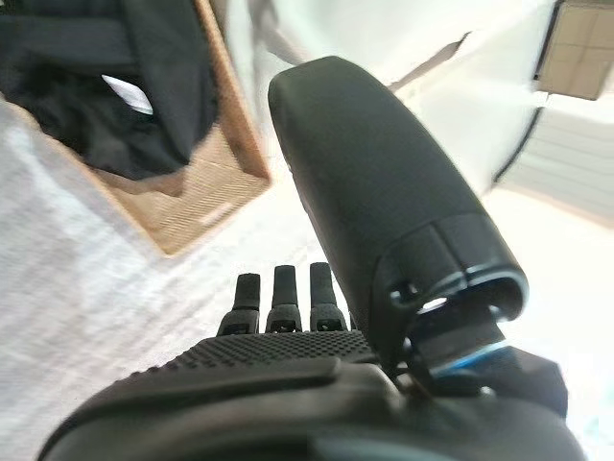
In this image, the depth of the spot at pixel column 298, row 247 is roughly 141.8 centimeters.
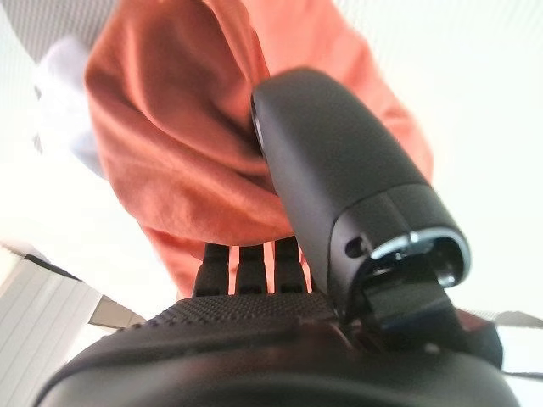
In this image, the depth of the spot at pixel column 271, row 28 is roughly 11.1 centimeters.
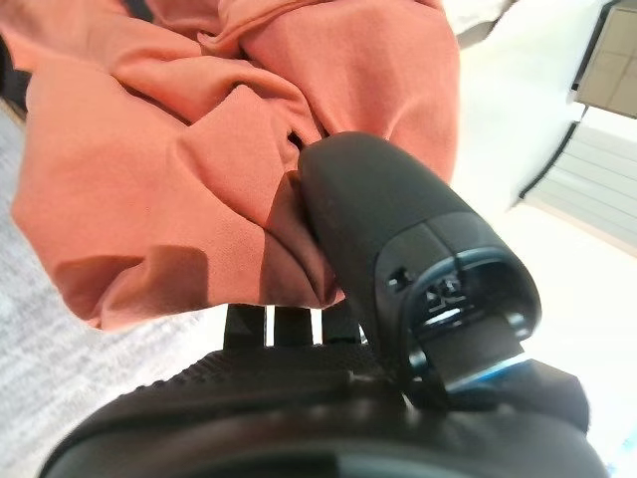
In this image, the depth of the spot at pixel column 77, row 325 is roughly 91.1 centimeters.
